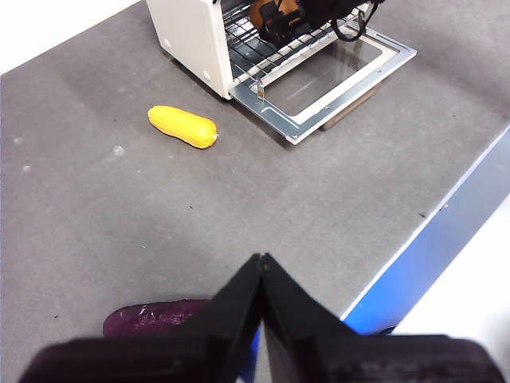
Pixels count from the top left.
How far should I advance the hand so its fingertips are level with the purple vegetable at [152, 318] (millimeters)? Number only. 226
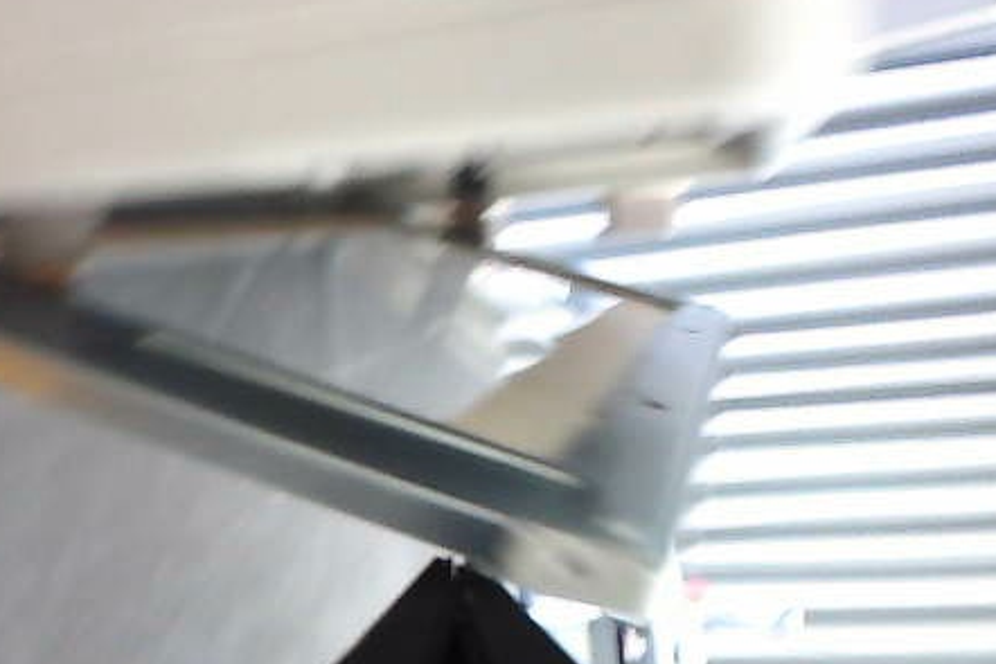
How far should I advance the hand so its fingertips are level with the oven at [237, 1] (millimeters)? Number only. 12
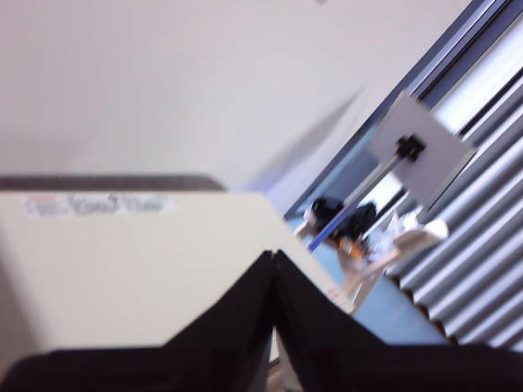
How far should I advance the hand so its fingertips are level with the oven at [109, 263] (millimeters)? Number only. 201
